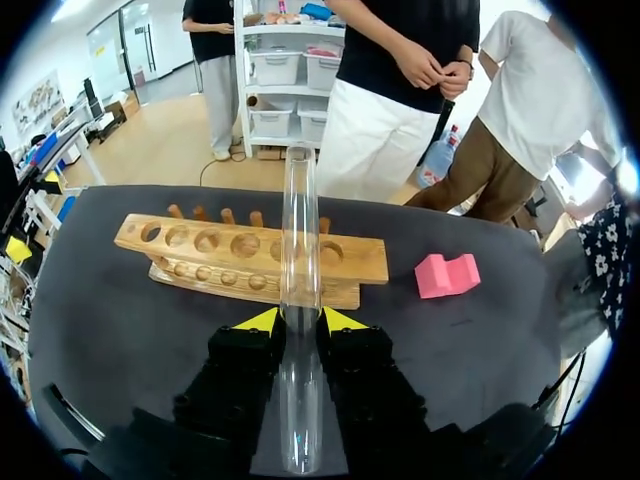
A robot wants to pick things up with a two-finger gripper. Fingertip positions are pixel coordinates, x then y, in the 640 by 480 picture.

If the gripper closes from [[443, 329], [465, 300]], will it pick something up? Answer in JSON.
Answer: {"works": false, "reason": "finger_hits_object"}

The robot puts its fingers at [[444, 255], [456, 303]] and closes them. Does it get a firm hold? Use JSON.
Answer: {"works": true}

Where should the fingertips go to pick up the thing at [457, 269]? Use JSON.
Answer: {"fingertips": [[437, 304], [448, 257]]}

